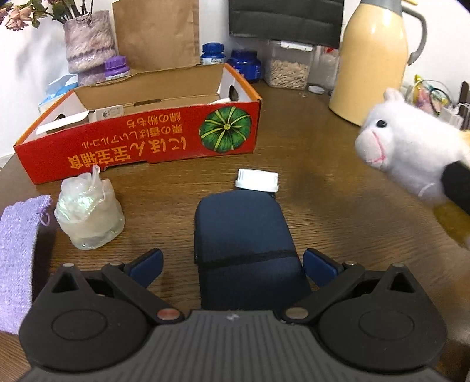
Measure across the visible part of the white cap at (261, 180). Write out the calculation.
True size ≈ 3.8 cm
Endpoints: (237, 177), (277, 182)
Size in the image = √((277 − 237)² + (182 − 177)²) = 40 px
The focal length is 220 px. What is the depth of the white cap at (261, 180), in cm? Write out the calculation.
Depth = focal length × true size ÷ size in the image = 220 × 3.8 ÷ 40 = 20.9 cm
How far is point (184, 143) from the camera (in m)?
0.237
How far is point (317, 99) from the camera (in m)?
0.445
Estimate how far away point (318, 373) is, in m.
0.034
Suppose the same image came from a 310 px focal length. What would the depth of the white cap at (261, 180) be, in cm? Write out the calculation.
Depth = focal length × true size ÷ size in the image = 310 × 3.8 ÷ 40 = 29.4 cm
